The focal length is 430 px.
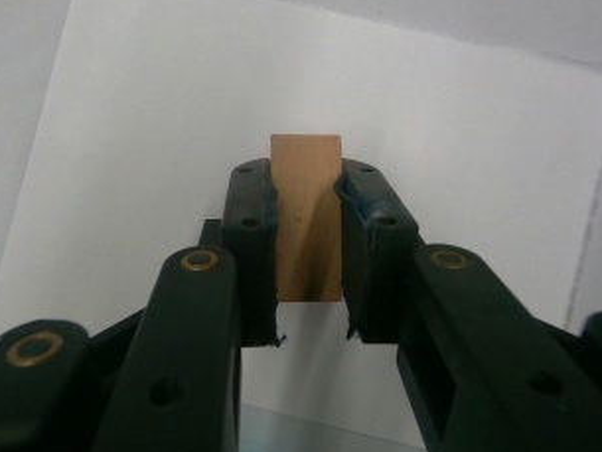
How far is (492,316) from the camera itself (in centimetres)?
6.4

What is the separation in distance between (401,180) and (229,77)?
52 millimetres

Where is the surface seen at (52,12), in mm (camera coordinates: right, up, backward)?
(-67, 58, -111)

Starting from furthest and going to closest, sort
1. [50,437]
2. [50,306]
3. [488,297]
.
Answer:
[50,306]
[488,297]
[50,437]

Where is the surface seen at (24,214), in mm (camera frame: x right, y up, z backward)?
(-73, 3, -109)

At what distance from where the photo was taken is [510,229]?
11.3 centimetres

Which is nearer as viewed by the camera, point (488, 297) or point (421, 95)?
point (488, 297)

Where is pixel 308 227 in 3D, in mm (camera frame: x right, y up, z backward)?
(2, 0, -101)

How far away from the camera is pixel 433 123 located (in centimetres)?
11.3

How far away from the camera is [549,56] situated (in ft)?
0.375

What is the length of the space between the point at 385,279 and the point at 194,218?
53mm

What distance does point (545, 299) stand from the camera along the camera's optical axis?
11.3cm

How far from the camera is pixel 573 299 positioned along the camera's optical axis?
11.3cm

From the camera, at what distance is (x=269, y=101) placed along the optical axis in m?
0.112

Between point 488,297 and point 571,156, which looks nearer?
point 488,297

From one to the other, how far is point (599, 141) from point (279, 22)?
0.089 metres

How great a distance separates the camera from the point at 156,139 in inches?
4.35

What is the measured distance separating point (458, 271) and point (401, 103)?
0.179 ft

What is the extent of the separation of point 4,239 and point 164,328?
0.254 ft

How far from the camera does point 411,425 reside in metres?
0.110

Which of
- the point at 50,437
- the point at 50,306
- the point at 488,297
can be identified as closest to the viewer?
the point at 50,437

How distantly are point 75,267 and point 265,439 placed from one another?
0.218 feet

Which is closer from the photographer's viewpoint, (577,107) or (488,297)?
(488,297)
